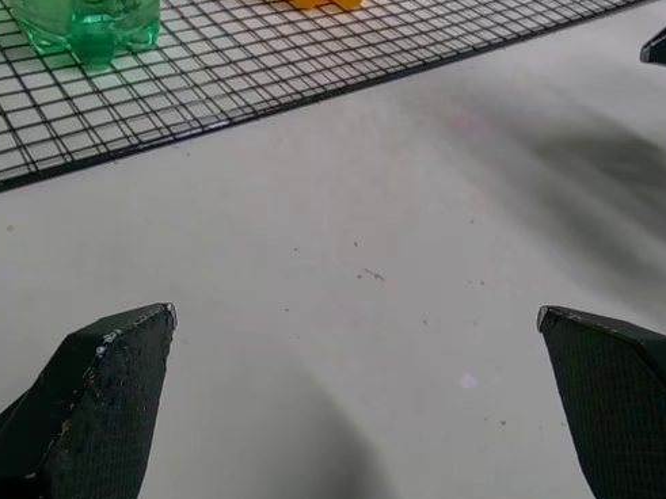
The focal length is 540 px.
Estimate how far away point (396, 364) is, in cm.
14.8
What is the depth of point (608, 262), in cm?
18.5
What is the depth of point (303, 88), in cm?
23.9
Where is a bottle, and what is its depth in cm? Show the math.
Position in the image: (88, 4)
Endpoints: (12, 10), (159, 10)
Size in pixels = 159 - 12 = 147 px
Actual size ≈ 5.9 cm
Depth = focal length · actual size / size in pixels = 540 · 5.9 / 147 = 21.7 cm
